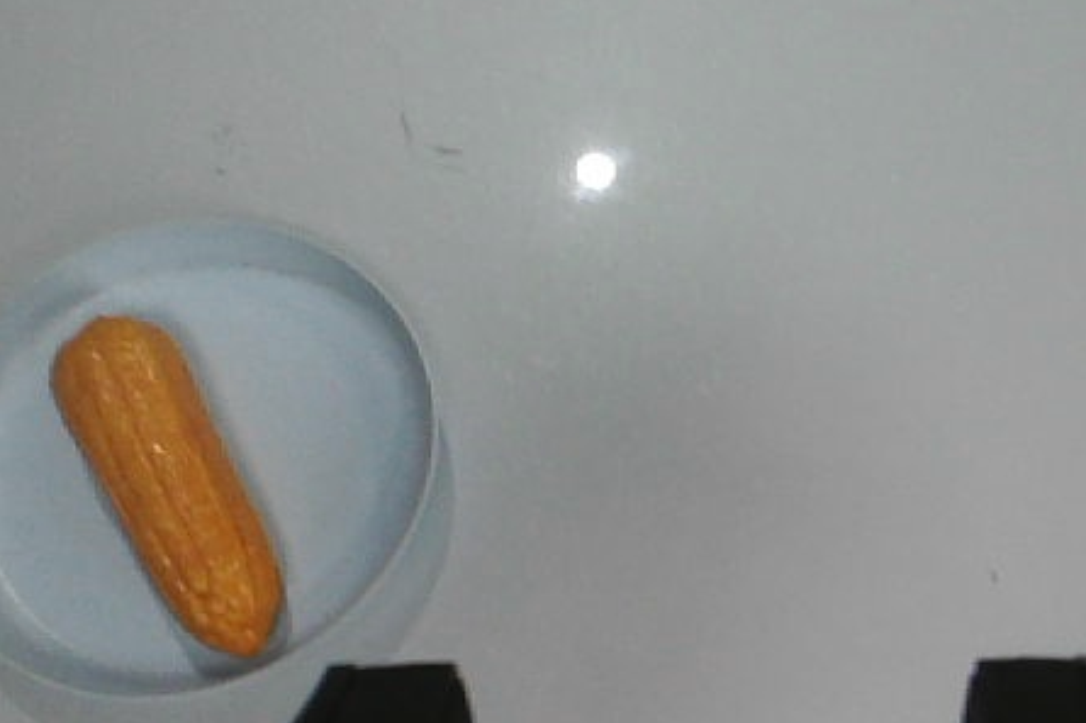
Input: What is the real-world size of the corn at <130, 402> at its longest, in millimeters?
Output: 131 millimeters.
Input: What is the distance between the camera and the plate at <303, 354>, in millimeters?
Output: 467 millimeters.
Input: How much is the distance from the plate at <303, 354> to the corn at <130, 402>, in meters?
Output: 0.069 meters.
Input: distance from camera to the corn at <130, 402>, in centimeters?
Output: 41.6 centimeters.
